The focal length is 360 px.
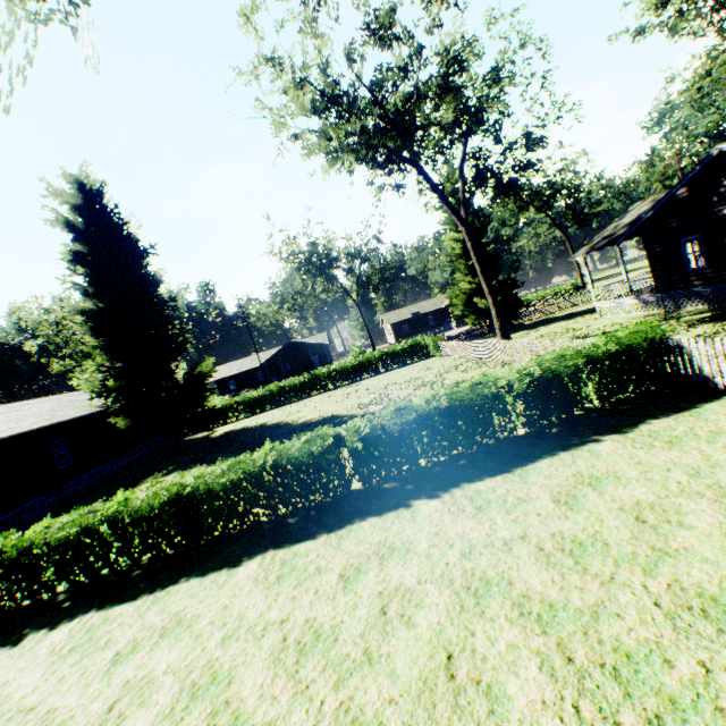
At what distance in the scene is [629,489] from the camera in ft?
20.1

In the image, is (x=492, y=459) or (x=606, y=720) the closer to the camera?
(x=606, y=720)

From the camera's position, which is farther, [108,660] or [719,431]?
[719,431]

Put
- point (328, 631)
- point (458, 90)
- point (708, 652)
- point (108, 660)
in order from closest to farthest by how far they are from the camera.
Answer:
point (708, 652), point (328, 631), point (108, 660), point (458, 90)

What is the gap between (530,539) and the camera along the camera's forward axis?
225 inches

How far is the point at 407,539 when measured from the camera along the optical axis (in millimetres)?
6754

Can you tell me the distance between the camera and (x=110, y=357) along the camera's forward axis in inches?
967

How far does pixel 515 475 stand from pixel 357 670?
4.92 metres

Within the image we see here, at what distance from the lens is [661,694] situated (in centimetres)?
323

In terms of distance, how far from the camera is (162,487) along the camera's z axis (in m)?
9.49

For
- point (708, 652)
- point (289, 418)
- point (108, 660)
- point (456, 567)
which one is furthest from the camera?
point (289, 418)

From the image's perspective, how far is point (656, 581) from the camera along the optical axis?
4.32 m

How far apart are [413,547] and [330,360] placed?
190ft

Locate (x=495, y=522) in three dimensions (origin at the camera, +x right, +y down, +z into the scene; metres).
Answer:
(2.34, 2.82, 6.42)

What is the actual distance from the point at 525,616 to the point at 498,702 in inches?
42.7

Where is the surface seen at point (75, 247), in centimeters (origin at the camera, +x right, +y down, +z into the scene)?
(-1889, -756, 2384)

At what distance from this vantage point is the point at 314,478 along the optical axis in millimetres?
8984

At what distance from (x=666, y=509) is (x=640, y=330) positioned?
6.32m

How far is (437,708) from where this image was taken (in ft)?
12.2

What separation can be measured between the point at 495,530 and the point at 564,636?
2194 mm

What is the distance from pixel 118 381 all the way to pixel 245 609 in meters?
23.1

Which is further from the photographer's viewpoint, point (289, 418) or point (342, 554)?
point (289, 418)

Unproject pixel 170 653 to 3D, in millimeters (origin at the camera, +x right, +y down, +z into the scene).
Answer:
(-3046, 4609, 5750)
